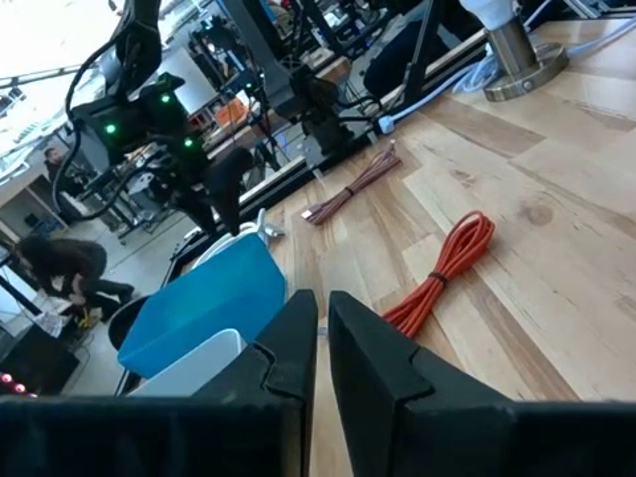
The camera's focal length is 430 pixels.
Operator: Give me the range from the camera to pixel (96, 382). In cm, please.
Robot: 298 centimeters.
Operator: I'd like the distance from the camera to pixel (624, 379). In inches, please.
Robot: 9 inches.
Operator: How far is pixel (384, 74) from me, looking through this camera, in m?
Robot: 2.33 meters.
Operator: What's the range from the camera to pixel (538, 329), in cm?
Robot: 28 centimeters.
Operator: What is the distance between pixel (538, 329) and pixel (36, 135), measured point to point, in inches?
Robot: 211 inches.
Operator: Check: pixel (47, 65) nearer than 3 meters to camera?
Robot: No.
